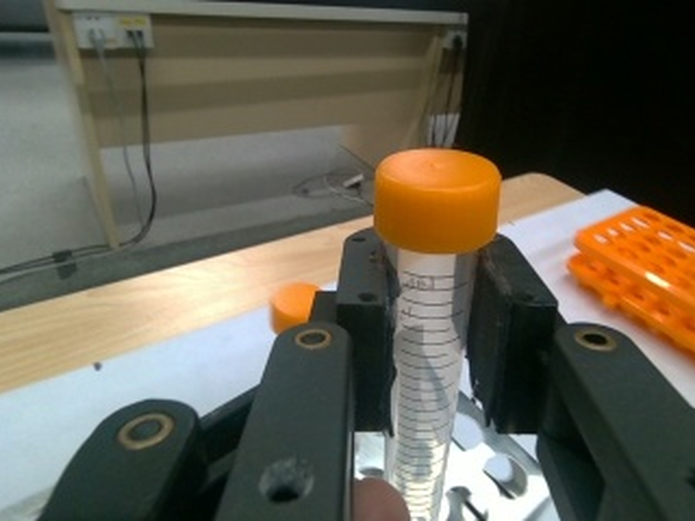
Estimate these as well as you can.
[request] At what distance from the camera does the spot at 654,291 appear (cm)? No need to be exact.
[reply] 35
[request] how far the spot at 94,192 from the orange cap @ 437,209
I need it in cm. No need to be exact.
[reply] 160
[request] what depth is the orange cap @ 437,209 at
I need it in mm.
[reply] 83
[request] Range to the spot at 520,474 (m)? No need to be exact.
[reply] 0.18
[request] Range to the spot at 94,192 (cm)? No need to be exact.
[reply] 147
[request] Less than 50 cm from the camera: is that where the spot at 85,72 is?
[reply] no
